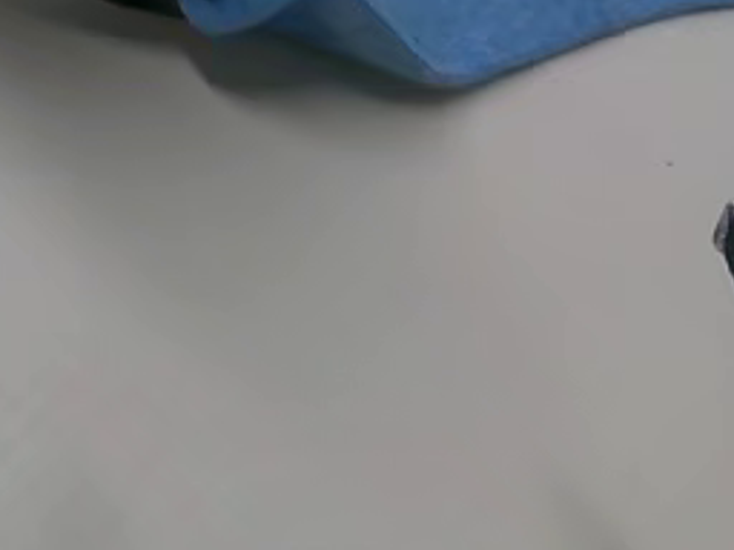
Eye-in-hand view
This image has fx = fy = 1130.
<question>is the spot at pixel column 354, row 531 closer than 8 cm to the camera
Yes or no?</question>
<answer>No.</answer>
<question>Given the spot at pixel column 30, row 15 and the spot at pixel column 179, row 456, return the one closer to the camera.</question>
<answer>spot at pixel column 179, row 456</answer>
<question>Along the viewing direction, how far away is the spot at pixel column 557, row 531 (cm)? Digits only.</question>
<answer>18.2</answer>
